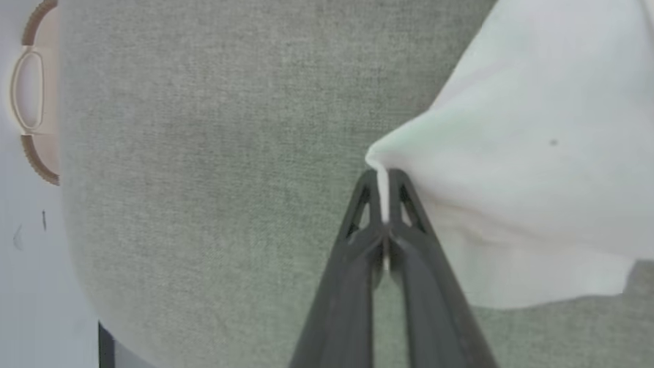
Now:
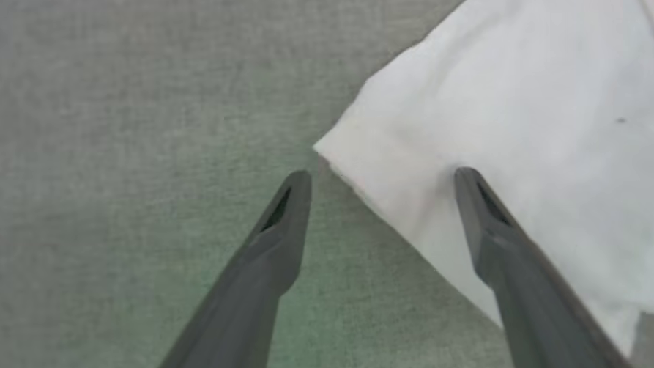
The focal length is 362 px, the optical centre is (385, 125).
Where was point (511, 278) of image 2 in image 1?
on the gripper
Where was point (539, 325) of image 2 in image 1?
on the gripper
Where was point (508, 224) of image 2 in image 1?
on the gripper
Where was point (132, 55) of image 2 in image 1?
out of view
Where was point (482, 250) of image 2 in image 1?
on the gripper
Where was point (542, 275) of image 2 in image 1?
on the gripper
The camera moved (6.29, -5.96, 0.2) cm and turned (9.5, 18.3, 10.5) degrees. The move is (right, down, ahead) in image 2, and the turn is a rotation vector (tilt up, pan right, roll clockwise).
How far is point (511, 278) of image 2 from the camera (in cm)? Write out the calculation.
In image 1: it moves with the camera, so can't triangulate
Depth ≈ 6.9 cm
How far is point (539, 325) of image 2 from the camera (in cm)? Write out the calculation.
In image 1: it moves with the camera, so can't triangulate
Depth ≈ 6.0 cm
